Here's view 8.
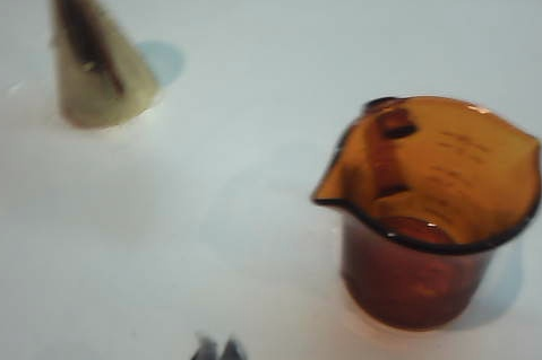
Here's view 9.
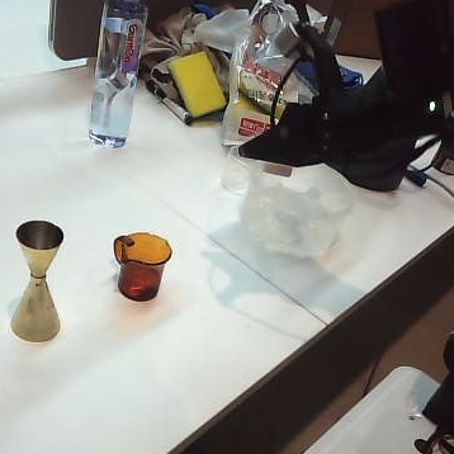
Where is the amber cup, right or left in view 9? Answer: left
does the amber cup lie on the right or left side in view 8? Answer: right
